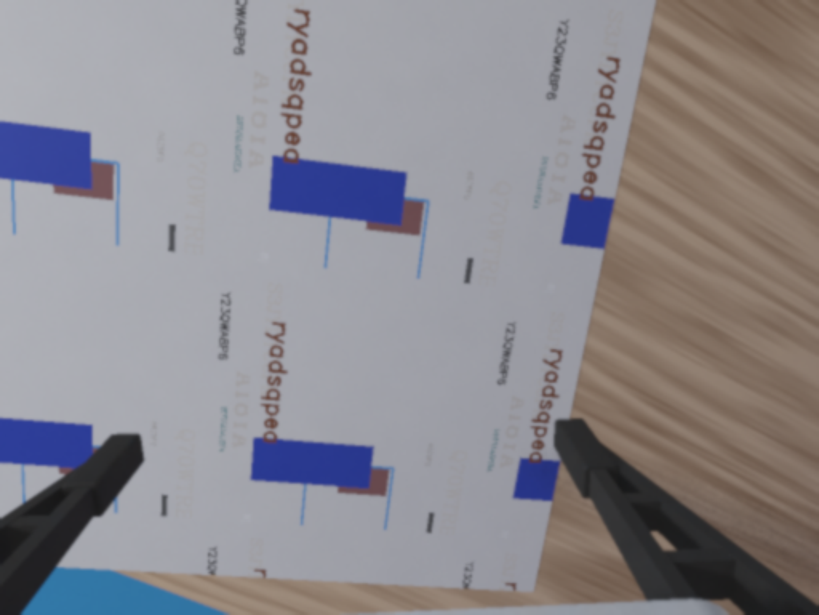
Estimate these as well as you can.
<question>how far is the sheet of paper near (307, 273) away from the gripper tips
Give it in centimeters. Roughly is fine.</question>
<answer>~7 cm</answer>
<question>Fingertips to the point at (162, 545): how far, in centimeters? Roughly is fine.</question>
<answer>~12 cm</answer>
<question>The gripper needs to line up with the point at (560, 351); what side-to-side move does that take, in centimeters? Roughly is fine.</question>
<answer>7 cm to the right</answer>
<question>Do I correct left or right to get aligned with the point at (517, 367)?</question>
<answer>right</answer>
